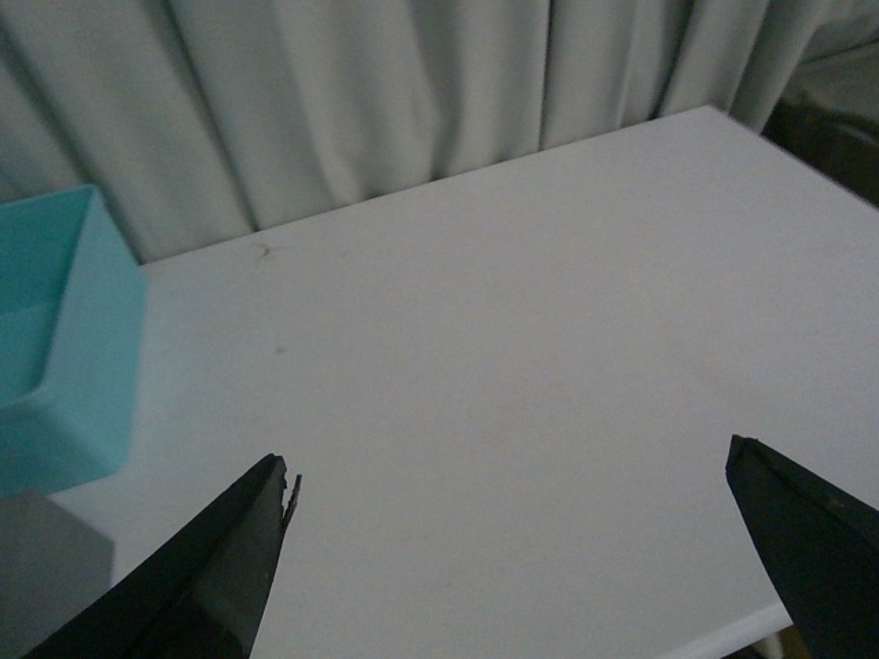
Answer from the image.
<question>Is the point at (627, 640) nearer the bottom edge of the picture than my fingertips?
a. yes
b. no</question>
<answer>a</answer>
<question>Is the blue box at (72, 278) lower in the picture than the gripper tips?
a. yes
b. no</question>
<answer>b</answer>
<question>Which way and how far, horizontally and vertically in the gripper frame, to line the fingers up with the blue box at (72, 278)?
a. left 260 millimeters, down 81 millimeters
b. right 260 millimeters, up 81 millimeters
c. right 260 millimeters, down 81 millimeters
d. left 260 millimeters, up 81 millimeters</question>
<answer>a</answer>
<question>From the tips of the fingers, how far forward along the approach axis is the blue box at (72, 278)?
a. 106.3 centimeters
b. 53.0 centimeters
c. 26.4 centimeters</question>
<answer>c</answer>
